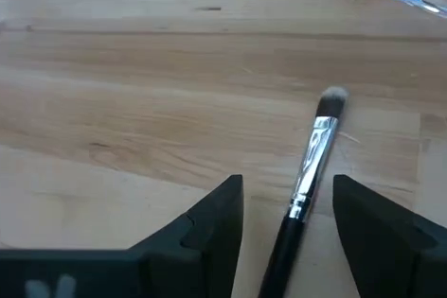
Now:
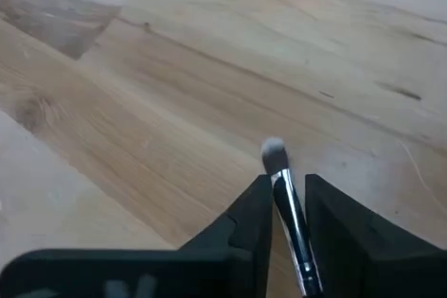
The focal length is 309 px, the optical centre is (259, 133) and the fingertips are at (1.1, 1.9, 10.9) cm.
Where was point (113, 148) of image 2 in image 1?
[19, 115]
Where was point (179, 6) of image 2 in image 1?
[48, 6]
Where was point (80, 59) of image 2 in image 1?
out of view
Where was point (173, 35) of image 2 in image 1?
[51, 27]
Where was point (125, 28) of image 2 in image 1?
[12, 35]
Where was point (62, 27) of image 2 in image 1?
out of view
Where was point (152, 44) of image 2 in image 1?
[38, 38]
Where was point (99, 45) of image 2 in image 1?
out of view
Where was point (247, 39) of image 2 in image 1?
[101, 11]
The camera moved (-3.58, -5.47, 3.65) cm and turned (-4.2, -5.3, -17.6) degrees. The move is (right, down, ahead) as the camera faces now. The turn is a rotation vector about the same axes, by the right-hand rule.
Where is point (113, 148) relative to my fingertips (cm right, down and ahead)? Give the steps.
In image 1: (19, 115)
Lens distortion: small
With the camera's turn undone = (19, 115) rotated by (4.2, 5.3, 17.6) degrees = (77, 30)
Shift in y = 30 - 148 = -118 px
Pixels from centre = 30 - 133 = -103 px
Depth = (focal length · move down - pixels from centre · move ahead) / shift = (309 · (-5.47) - (-103) · 3.65) / (-118) = (-1690.23 - (-375.95)) / (-118) = -1314.28 / (-118) = 11.1 cm
Right of the camera = (x - centre x) · depth / focal length = (113 - 259) · 11.1 / 309 = -5.2 cm
Down from the camera = (y - centre y) · depth / focal length = (148 - 133) · 11.1 / 309 = 0.5 cm
From the fingertips = (right, down, depth) - fingertips = (-5.2, 0.5, 11.1) - (1.1, 1.9, 10.9) = (-6.3, -1.4, 0.2) cm
Would closing now pinch that exact spot? no
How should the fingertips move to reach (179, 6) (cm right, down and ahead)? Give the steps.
In image 1: (48, 6)
Lens distortion: small
With the camera's turn undone = (48, 6) rotated by (4.2, 5.3, 17.6) degrees = (130, -68)
Shift in y = -68 - 6 = -74 px
Pixels from centre = -68 - 133 = -201 px
Depth = (focal length · move down - pixels from centre · move ahead) / shift = (309 · (-5.47) - (-201) · 3.65) / (-74) = (-1690.23 - (-733.65)) / (-74) = -956.58 / (-74) = 12.9 cm
Right of the camera = (x - centre x) · depth / focal length = (179 - 259) · 12.9 / 309 = -3.3 cm
Down from the camera = (y - centre y) · depth / focal length = (6 - 133) · 12.9 / 309 = -5.3 cm
From the fingertips = (right, down, depth) - fingertips = (-3.3, -5.3, 12.9) - (1.1, 1.9, 10.9) = (-4.4, -7.2, 2.0) cm
Would closing now pinch that exact spot? no
